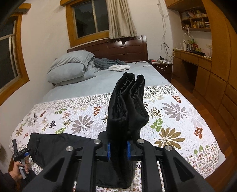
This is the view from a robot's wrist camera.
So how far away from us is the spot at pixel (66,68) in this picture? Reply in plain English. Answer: Maybe 1087mm.
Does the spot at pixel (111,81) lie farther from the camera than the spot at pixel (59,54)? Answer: Nope.
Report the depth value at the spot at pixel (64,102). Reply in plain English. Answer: Looks like 841mm.
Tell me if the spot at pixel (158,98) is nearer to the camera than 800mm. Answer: Yep.
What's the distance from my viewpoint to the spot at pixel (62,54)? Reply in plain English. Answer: The spot at pixel (62,54) sits about 1801mm away.
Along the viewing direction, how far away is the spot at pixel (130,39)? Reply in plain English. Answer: Roughly 1630mm.
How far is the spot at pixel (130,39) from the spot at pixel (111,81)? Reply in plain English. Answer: Around 1260mm, point to point.
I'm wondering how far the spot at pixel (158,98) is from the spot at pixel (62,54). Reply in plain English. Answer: It comes to 2390mm.
